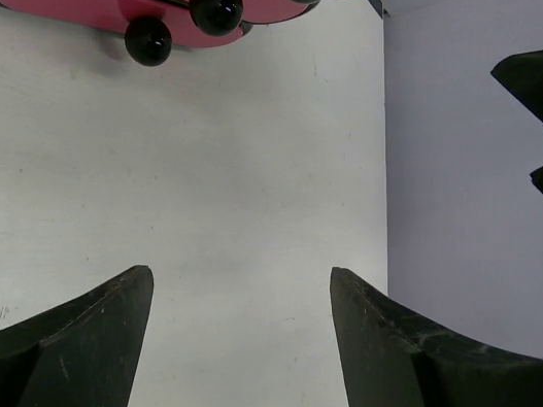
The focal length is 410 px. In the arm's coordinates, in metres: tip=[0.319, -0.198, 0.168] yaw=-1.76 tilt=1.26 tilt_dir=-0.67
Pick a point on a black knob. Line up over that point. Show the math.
Black knob: at (148, 40)
Going straight down, the gripper lands at: (33, 275)
Error right in the picture: about 0.037 m
Error up in the picture: about 0.148 m
Picture right, in the arm's axes = (cos(yaw), sin(yaw)) = (cos(-1.76), sin(-1.76)) = (-0.188, -0.982)
Picture up, in the arm's axes = (-sin(yaw), cos(yaw)) = (0.982, -0.188)
Move = error right * picture right + error up * picture up = 0.037 * (-0.188, -0.982) + 0.148 * (0.982, -0.188) = (0.138, -0.064) m
Target = tip + move = (0.319, -0.198) + (0.138, -0.064) = (0.457, -0.262) m
Distance to move = sqrt(0.138^2 + (-0.064)^2) = 0.152 m
Lined up before moving (within 0.02 m)? 0.152 >= 0.02, so no
